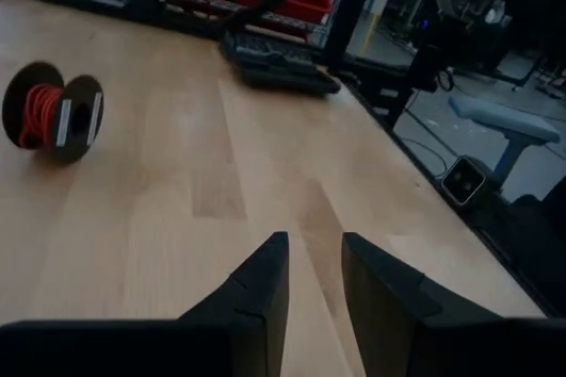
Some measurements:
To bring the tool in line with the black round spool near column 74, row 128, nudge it left.
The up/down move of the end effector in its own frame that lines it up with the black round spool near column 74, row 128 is 0.011 m up.
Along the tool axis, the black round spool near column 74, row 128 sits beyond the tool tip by 0.154 m.
